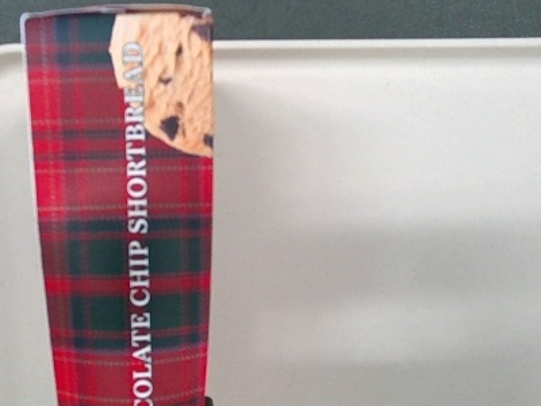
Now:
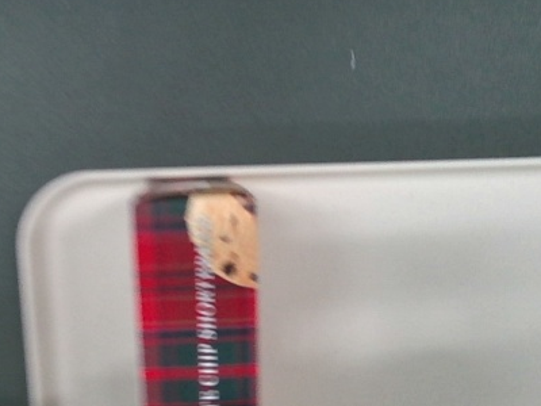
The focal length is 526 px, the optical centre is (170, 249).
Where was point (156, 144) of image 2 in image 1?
hidden
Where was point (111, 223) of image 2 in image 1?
hidden
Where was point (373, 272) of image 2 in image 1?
[347, 181]
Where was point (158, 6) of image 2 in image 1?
out of view
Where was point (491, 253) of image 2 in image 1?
[477, 161]
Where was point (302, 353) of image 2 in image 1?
[268, 270]
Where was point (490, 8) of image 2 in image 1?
out of view
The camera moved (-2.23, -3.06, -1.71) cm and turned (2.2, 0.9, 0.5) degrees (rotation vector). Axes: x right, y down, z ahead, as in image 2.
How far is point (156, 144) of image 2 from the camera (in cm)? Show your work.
In image 1: hidden, so can't triangulate
Depth by eye ≈ 22.9 cm
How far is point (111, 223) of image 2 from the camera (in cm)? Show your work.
In image 1: hidden, so can't triangulate
Depth by eye ≈ 23.2 cm
